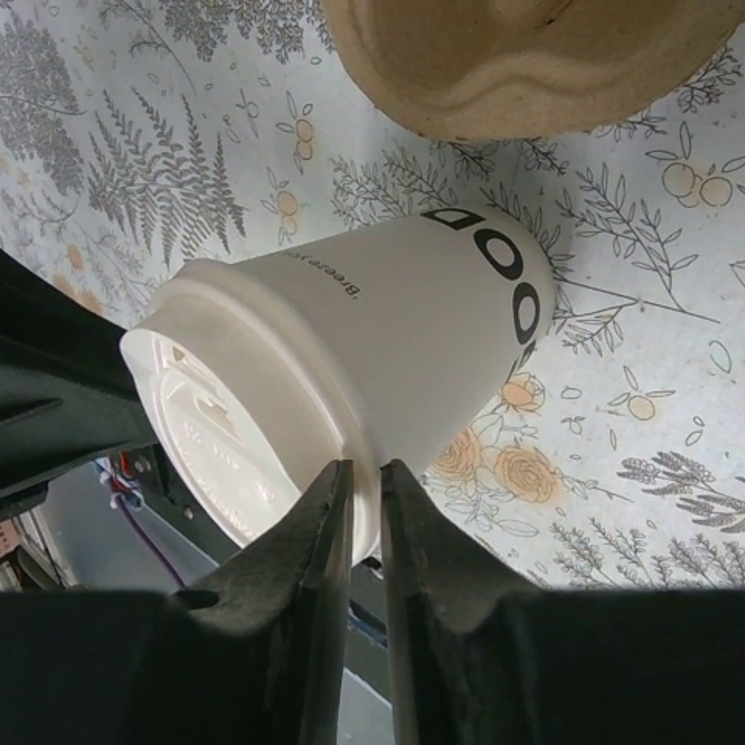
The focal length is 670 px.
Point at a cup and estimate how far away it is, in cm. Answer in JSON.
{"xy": [320, 353], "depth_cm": 14.5}
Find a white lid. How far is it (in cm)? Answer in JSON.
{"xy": [250, 427], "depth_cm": 14.8}
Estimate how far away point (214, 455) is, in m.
0.173
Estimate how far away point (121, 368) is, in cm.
21.9
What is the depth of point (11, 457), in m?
0.218
